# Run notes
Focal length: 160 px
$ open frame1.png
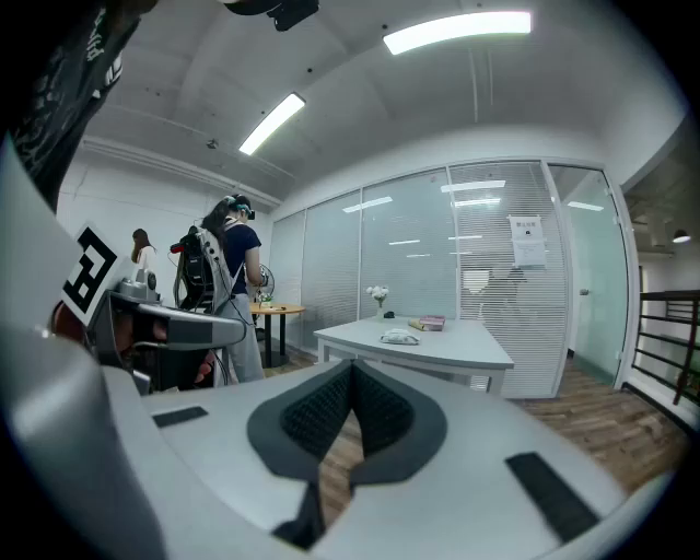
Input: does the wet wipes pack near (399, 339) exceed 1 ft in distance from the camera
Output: Yes
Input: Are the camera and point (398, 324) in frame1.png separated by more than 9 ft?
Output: No
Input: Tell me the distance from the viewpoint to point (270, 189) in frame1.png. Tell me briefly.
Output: It's 10.7 ft away.
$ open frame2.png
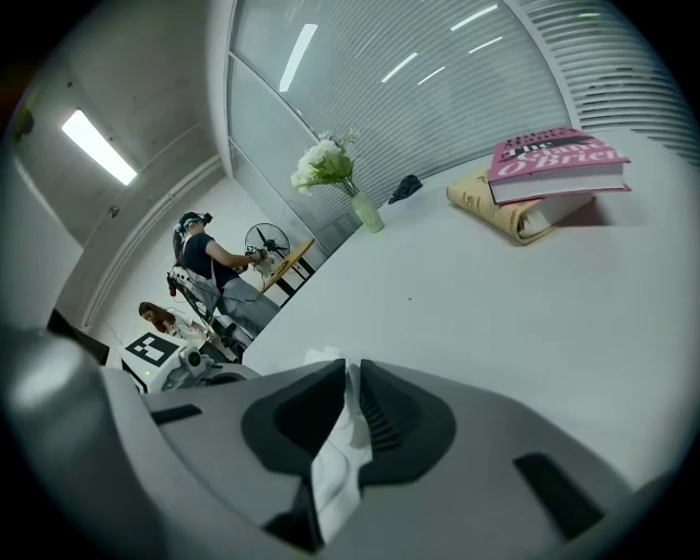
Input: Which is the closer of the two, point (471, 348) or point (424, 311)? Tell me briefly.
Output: Point (471, 348) is in front.
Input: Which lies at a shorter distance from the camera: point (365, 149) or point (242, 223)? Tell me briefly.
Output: Point (365, 149), by the look of it.
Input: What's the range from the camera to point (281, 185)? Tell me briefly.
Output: 5.1 ft, roughly.
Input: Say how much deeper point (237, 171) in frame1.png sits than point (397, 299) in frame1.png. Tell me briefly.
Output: That's about 2.9 ft.
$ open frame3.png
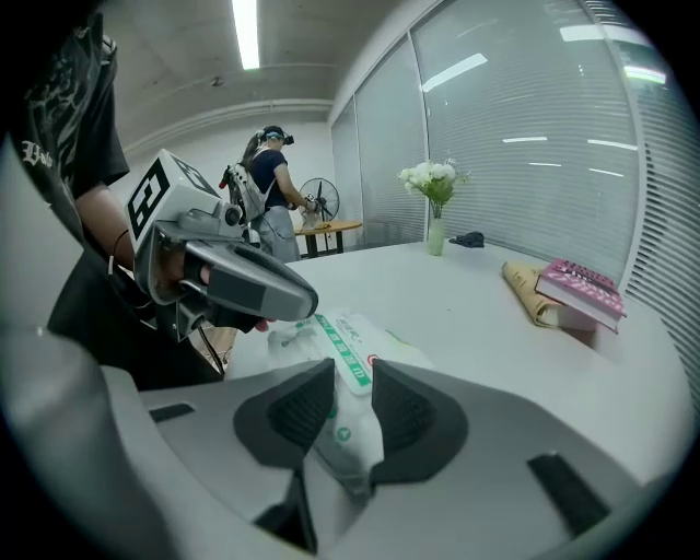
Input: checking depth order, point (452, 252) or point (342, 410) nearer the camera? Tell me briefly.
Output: Going with point (342, 410).
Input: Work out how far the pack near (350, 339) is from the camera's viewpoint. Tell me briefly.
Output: About 0.5 ft from the camera.
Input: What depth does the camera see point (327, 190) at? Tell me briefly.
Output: It's roughly 8.5 ft from the lens.
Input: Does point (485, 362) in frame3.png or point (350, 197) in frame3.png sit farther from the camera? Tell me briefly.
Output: Probably point (350, 197) in frame3.png.
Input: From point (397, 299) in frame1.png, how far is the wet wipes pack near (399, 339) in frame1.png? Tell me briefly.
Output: Roughly 3.3 ft.
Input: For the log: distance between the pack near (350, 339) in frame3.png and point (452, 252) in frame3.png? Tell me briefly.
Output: Best guess: 1.9 ft.
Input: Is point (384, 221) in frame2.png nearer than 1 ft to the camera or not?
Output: No
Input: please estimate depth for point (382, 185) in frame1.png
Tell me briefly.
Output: Roughly 6.4 ft.
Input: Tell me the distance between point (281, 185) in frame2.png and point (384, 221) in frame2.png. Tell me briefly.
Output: About 5.1 ft apart.
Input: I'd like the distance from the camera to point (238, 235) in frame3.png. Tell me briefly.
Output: Roughly 0.5 ft from the viewpoint.
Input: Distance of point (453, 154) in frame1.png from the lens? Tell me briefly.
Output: About 4.8 ft.
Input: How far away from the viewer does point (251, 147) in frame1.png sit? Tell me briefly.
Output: That's 5.7 ft.
